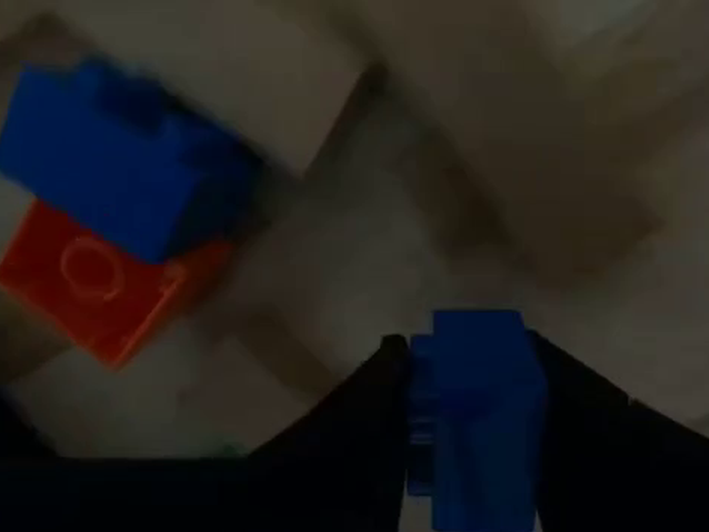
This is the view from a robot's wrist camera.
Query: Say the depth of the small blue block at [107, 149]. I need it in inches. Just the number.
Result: 3.2
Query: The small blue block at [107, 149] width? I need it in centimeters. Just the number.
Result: 2.9
